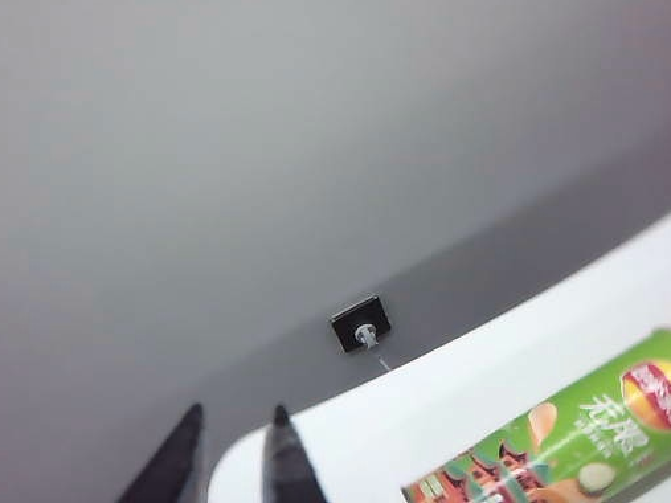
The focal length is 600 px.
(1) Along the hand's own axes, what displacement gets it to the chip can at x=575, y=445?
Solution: Right: 0.174 m, then down: 0.229 m, then forward: 0.177 m
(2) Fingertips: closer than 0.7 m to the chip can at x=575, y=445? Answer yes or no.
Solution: Yes
